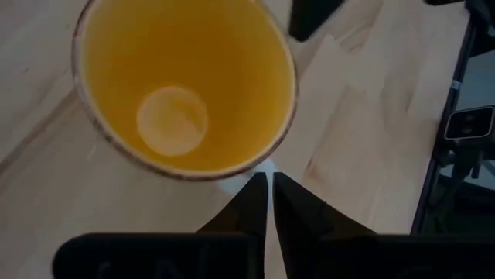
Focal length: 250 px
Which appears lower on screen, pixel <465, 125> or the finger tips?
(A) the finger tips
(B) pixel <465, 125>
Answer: A
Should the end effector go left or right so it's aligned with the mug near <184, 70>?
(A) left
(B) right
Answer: A
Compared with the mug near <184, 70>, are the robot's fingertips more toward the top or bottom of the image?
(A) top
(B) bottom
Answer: B
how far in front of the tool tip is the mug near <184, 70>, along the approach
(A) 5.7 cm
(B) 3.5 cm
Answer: A
